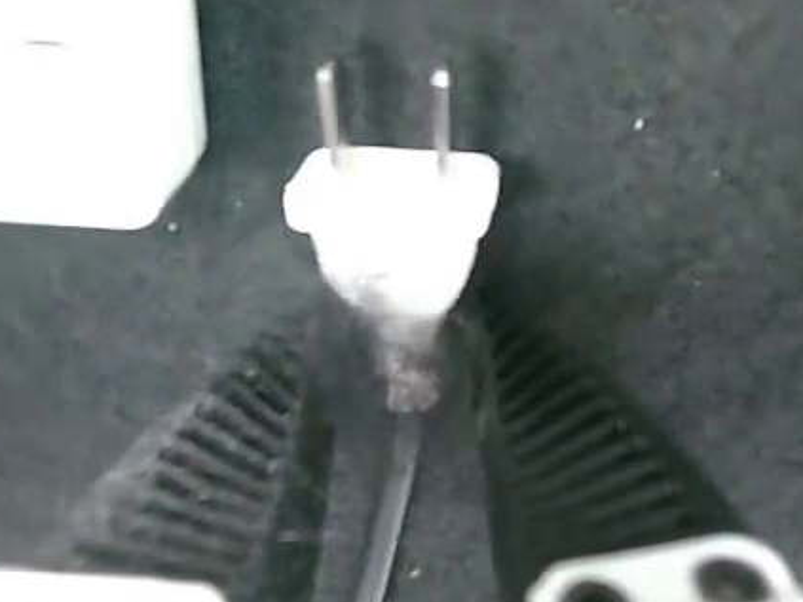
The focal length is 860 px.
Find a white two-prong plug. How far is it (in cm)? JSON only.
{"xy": [393, 217], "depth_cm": 10.8}
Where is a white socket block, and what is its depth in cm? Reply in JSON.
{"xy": [27, 65], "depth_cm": 8.5}
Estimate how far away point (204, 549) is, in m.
0.082
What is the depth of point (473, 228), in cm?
10.8
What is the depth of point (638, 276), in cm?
11.5
